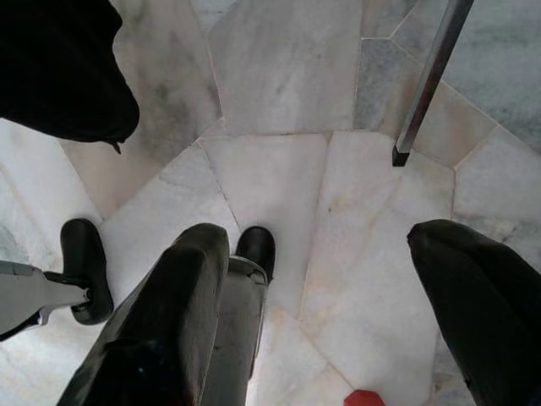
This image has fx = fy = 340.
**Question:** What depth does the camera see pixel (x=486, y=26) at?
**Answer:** Approximately 62.1 cm.

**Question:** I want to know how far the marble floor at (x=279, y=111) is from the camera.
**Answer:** Approximately 62.6 cm.

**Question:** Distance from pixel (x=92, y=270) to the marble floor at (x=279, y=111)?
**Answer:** Approximately 43.9 cm.

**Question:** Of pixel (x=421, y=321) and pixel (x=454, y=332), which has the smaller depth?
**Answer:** Pixel (x=454, y=332).

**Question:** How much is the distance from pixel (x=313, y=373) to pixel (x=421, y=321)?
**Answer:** Approximately 21.9 cm.

